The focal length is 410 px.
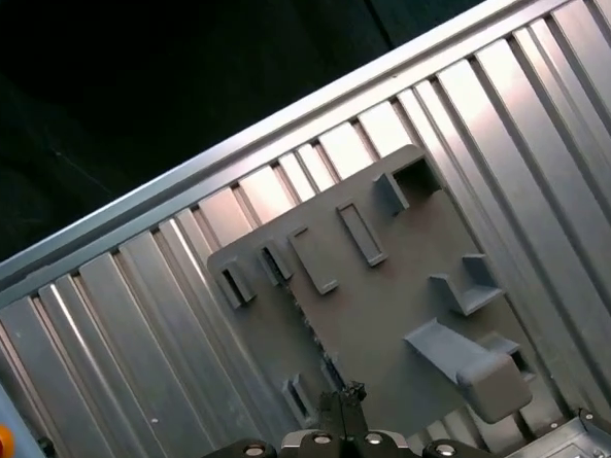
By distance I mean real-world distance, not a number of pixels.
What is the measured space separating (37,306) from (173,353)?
5.05 inches

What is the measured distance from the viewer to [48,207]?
3.933 feet

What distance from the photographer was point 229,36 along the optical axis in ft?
4.01

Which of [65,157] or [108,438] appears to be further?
[65,157]

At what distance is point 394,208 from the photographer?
341 mm

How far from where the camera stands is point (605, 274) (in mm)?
349

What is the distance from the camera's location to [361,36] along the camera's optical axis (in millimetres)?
1221

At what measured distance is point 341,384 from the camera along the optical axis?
1.077 ft

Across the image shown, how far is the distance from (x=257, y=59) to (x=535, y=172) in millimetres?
1034

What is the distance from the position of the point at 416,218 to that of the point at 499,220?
74mm

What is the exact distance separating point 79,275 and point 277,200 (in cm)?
18.8

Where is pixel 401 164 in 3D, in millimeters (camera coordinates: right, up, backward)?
(74, 50, -313)

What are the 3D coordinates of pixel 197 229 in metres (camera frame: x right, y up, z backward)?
(-0.094, 0.000, -0.356)

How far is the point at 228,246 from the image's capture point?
0.35 metres

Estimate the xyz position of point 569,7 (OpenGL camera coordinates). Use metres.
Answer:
(0.237, 0.199, -0.364)

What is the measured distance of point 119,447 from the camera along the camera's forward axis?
34.6 cm

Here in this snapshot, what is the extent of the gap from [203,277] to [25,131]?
1174 mm

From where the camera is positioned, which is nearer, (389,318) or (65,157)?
(389,318)

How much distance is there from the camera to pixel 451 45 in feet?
1.20

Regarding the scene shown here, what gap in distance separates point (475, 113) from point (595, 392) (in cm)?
26.7
